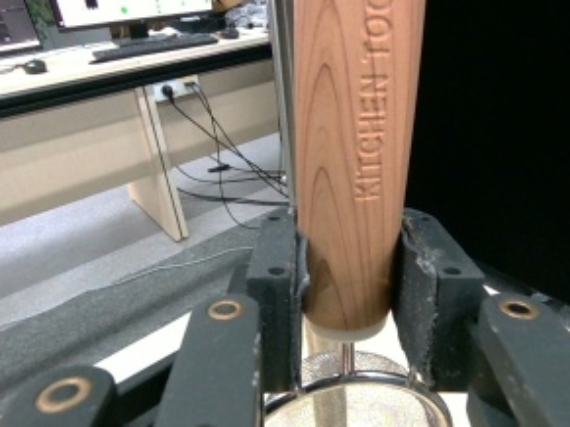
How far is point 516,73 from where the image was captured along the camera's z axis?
585 mm

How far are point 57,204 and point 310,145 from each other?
1590 mm

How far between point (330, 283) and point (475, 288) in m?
0.031

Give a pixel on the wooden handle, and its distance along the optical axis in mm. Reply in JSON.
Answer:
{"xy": [355, 153], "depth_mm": 85}

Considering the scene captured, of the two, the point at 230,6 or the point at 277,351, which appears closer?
the point at 277,351

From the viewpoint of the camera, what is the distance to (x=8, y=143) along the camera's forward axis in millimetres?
1326

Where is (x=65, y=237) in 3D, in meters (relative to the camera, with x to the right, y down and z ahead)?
(-0.955, 0.107, 1.914)

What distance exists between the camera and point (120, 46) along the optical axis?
1670 mm

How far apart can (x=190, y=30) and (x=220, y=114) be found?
45.2cm

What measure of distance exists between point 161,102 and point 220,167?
85.8cm

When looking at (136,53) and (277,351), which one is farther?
(136,53)

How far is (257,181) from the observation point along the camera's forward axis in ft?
7.255

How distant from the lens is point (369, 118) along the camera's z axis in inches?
3.23

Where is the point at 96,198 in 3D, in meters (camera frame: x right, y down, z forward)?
(-0.942, -0.074, 2.197)

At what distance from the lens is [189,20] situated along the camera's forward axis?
1842mm

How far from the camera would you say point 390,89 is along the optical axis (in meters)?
0.081

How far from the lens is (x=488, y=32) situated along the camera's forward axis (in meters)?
0.591

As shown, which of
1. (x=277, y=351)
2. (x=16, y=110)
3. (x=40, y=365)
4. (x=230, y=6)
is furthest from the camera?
(x=230, y=6)
